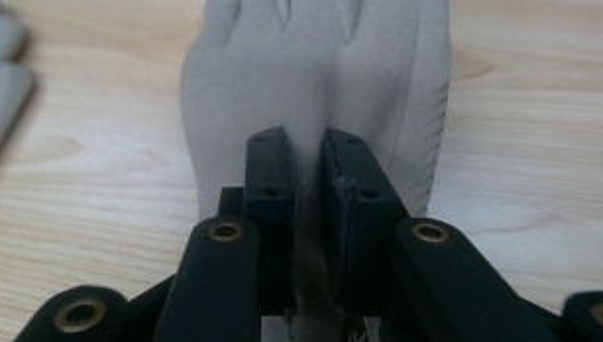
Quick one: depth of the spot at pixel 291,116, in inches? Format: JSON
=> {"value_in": 4.9}
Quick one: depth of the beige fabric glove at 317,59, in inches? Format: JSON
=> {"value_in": 5.6}
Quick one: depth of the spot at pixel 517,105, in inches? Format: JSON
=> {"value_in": 6.9}
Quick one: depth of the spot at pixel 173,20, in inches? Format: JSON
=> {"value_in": 7.8}
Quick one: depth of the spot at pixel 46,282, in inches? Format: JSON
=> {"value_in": 5.8}
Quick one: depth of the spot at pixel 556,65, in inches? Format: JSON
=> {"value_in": 7.2}
